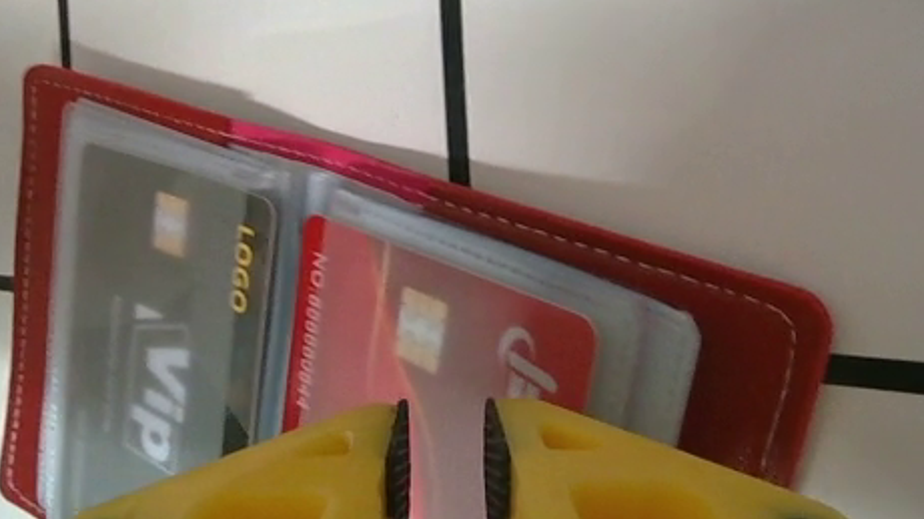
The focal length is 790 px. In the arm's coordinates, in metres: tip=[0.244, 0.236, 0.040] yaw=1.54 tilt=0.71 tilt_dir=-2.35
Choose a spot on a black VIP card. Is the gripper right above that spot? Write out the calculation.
Black VIP card: pixel (161, 333)
Where the gripper would land: (512, 403)
Offset right in the image: about -0.074 m
Offset up in the image: about 0.001 m
Image right, in the arm's axes = (cos(yaw), sin(yaw)) = (cos(1.54), sin(1.54)) = (0.031, 1.000)
Image up, in the arm's axes = (-sin(yaw), cos(yaw)) = (-1.000, 0.031)
Move = offset right * image right + offset up * image up = -0.074 * (0.031, 1.000) + 0.001 * (-1.000, 0.031) = (-0.003, -0.074) m
New position = tip + move = (0.244, 0.236) + (-0.003, -0.074) = (0.241, 0.162) m
Length of the move = sqrt((-0.003)^2 + (-0.074)^2) = 0.074 m
Lined up (within 0.02 m)? 0.074 >= 0.02, so no
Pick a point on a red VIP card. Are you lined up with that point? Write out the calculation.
Red VIP card: pixel (371, 323)
Where the gripper would land: (512, 403)
Offset right in the image: about -0.024 m
Offset up in the image: about 0.008 m
Image right, in the arm's axes = (cos(yaw), sin(yaw)) = (cos(1.54), sin(1.54)) = (0.031, 1.000)
Image up, in the arm's axes = (-sin(yaw), cos(yaw)) = (-1.000, 0.031)
Move = offset right * image right + offset up * image up = -0.024 * (0.031, 1.000) + 0.008 * (-1.000, 0.031) = (-0.009, -0.024) m
New position = tip + move = (0.244, 0.236) + (-0.009, -0.024) = (0.235, 0.212) m
Length of the move = sqrt((-0.009)^2 + (-0.024)^2) = 0.026 m
Lined up (within 0.02 m)? 0.026 >= 0.02, so no
